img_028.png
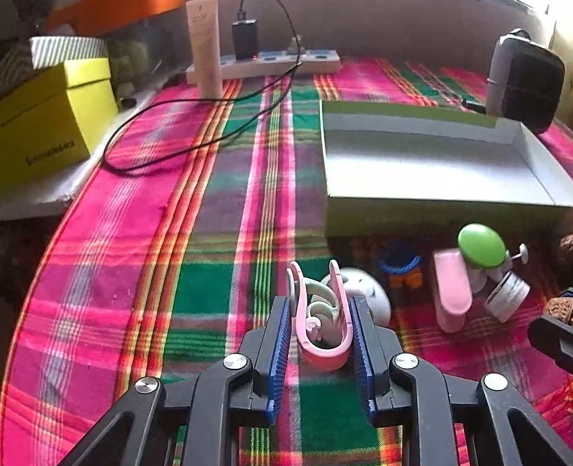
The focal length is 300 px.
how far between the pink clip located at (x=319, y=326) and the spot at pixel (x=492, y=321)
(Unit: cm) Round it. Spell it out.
Twelve centimetres.
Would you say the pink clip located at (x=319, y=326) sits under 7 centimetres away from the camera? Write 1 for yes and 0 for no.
0
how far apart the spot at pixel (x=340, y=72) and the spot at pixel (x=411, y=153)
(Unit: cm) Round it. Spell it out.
Twenty-six centimetres.
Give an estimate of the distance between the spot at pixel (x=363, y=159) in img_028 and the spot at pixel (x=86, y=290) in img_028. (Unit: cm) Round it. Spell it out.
Twenty-five centimetres.
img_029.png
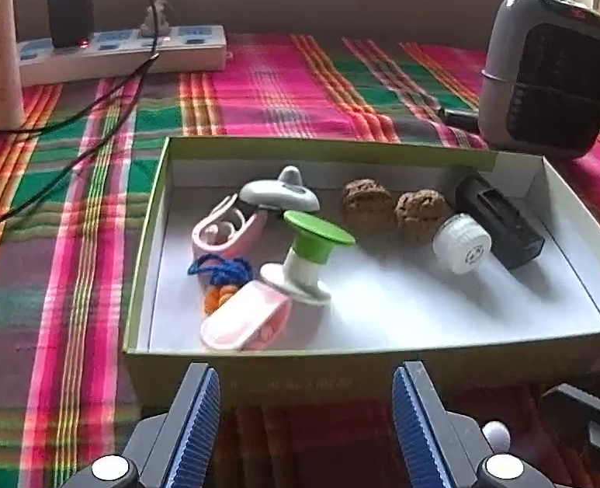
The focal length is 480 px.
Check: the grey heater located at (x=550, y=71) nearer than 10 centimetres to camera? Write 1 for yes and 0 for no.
0
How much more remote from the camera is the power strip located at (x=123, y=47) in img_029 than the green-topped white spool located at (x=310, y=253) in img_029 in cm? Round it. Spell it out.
Twenty centimetres.
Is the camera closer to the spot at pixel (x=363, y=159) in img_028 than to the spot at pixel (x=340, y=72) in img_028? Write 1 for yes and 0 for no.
1
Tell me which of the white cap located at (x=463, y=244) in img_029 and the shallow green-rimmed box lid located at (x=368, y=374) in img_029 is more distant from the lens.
The white cap.
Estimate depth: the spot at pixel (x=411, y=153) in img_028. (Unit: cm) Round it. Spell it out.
Twenty-five centimetres.
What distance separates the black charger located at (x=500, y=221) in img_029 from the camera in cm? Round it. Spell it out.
Twenty-five centimetres.
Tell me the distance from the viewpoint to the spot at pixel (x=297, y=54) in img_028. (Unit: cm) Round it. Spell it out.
Forty centimetres.
